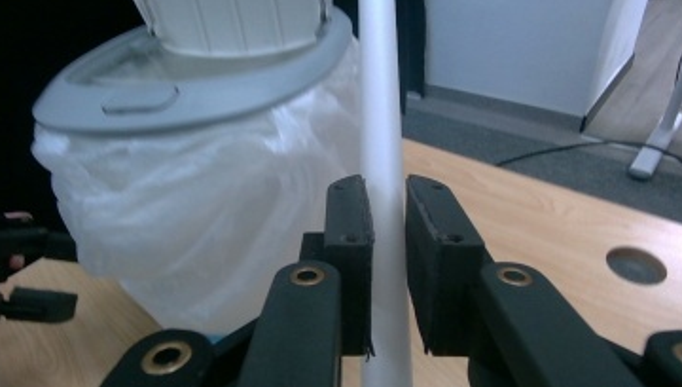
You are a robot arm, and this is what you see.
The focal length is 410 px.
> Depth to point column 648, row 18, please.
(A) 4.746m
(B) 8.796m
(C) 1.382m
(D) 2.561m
D
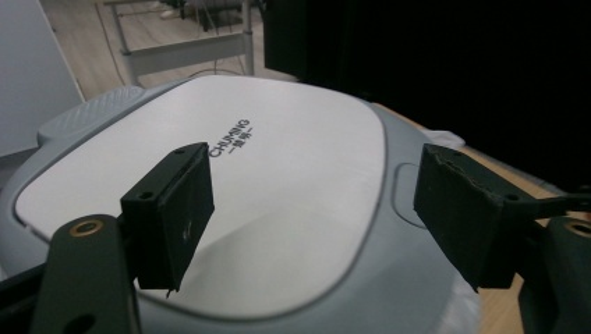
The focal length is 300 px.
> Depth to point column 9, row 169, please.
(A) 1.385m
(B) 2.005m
A
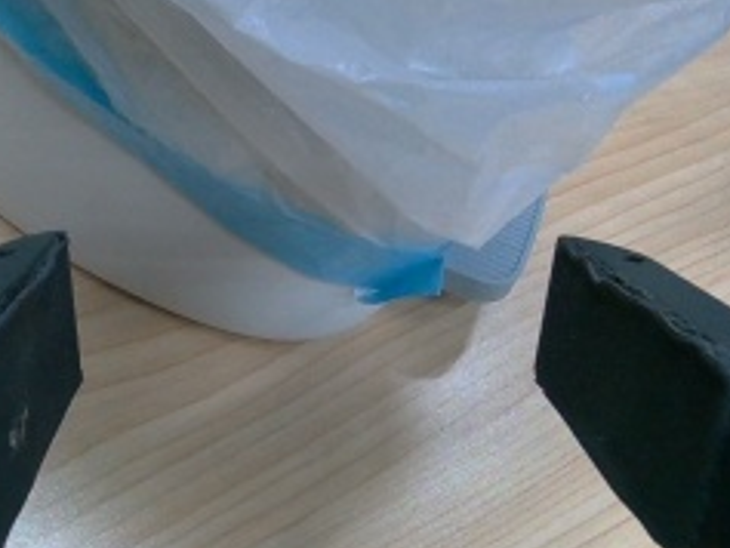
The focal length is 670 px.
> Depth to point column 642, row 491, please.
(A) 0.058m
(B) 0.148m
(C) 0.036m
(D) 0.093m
D
